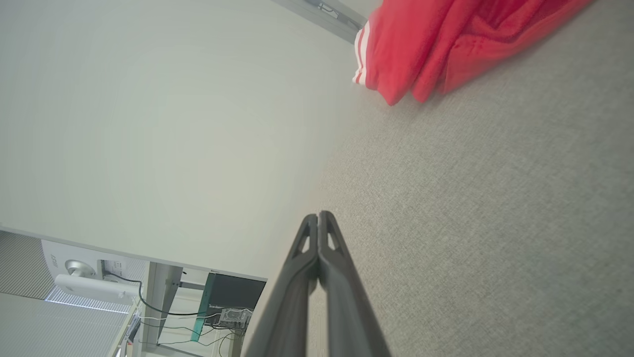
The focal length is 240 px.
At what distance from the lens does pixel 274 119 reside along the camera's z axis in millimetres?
697

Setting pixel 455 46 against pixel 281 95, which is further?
pixel 281 95

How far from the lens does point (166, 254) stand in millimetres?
818

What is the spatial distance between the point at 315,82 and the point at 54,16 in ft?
1.899

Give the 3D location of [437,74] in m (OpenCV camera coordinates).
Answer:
(0.097, -0.082, 0.193)

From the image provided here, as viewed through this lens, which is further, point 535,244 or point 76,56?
point 76,56

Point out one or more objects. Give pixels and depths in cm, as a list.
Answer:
- garment (446, 44): 17.9 cm

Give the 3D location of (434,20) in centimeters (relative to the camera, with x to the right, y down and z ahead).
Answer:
(8.9, -11.8, 17.9)

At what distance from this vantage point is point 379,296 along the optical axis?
205 mm

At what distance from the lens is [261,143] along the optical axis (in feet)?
2.380

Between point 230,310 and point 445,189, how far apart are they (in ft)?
4.590

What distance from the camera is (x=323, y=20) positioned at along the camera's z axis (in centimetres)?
59.0

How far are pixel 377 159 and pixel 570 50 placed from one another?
16.9 cm

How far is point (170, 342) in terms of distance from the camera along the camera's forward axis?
1.235 meters

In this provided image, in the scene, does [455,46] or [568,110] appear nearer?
[568,110]

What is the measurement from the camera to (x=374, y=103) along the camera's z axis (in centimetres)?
31.7

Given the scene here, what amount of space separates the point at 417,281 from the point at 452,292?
2.8 centimetres

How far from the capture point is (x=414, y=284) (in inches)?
7.02
